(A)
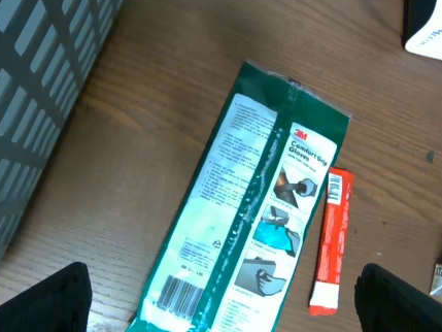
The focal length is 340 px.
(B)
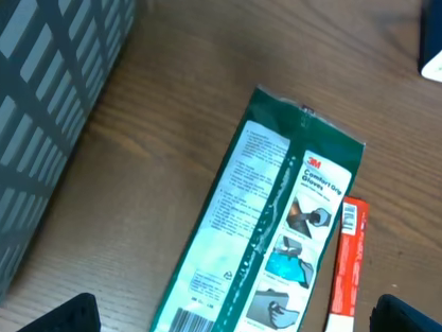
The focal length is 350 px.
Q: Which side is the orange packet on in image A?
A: right
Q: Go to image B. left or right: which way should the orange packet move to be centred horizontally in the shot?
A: left
